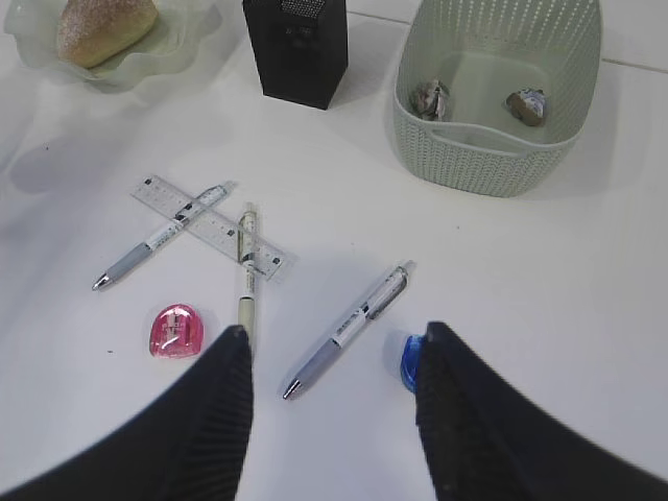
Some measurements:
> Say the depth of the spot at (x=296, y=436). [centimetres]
37.1
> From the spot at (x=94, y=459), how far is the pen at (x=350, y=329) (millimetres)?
338
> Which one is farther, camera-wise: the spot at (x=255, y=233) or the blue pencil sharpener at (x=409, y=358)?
spot at (x=255, y=233)
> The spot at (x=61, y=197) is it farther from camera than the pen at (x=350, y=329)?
yes
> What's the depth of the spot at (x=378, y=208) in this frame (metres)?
0.464
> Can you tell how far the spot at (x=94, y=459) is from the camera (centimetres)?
6.7
